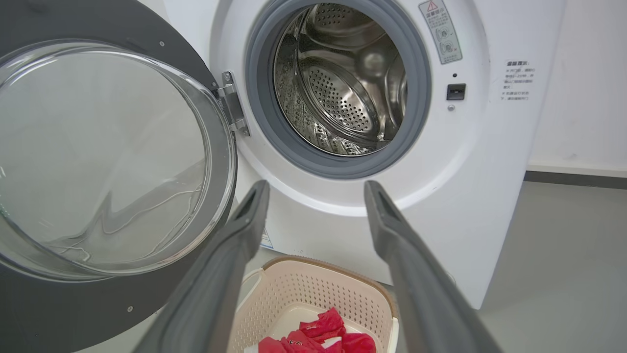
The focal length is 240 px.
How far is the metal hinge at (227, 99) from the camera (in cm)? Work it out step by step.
Real size ≈ 11.3 cm
Endpoints: (221, 77), (237, 130)
Size in pixels = √((237 - 221)² + (130 - 77)²) = 55 px
Depth = focal length · real size / size in pixels = 240 · 11.3 / 55 = 49.3 cm
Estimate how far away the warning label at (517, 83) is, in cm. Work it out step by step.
Real size ≈ 4.7 cm
Endpoints: (515, 101), (521, 60)
Size in pixels = √((521 - 515)² + (101 - 60)²) = 41 px
Depth = focal length · real size / size in pixels = 240 · 4.7 / 41 = 27.5 cm
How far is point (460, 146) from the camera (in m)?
0.363
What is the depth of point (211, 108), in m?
0.486
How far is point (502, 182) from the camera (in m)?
0.349
